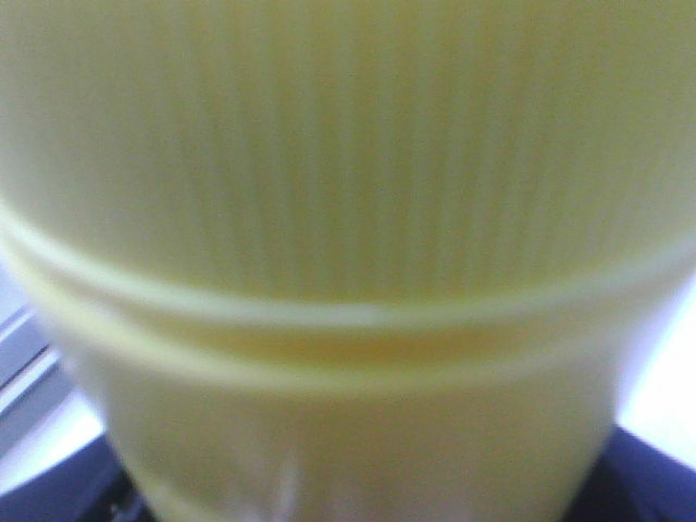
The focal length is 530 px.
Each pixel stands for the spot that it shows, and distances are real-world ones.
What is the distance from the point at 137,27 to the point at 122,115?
14mm

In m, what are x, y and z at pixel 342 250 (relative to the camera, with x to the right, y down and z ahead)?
(-0.002, 0.000, 0.126)

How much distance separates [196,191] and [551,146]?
3.38 inches

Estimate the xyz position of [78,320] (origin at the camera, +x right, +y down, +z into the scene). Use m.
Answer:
(-0.055, 0.014, 0.108)

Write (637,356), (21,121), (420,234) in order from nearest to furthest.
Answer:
(21,121) → (420,234) → (637,356)

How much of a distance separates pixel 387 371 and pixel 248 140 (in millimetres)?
38

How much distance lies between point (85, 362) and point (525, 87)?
0.111m

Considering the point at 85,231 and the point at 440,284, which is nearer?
the point at 85,231

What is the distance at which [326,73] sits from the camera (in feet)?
0.225

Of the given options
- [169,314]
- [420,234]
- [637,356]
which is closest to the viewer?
[169,314]

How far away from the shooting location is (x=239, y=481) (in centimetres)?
9.0

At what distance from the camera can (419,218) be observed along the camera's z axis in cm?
12.8

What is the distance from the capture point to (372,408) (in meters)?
0.065

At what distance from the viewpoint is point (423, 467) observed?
0.213 feet

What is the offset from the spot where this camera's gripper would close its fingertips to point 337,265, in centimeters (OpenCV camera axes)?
(-0.4, -2.8, 0.9)

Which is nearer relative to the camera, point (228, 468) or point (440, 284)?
point (228, 468)

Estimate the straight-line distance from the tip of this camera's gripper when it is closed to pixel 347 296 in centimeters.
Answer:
2.3

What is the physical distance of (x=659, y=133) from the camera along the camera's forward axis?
0.139 meters

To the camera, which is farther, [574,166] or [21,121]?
[574,166]

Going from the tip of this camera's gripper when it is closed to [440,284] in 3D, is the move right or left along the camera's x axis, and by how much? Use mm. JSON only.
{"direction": "right", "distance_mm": 23}

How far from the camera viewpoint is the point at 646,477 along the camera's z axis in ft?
0.226

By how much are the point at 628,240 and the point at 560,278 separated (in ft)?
0.099

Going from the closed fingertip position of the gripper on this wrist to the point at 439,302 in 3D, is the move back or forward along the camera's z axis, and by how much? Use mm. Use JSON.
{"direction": "forward", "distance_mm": 22}

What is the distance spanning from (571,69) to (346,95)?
45mm

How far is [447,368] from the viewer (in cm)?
7.8

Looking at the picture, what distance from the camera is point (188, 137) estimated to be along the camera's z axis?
0.079m

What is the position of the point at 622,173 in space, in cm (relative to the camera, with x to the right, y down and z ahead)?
(7.4, -2.1, 14.7)
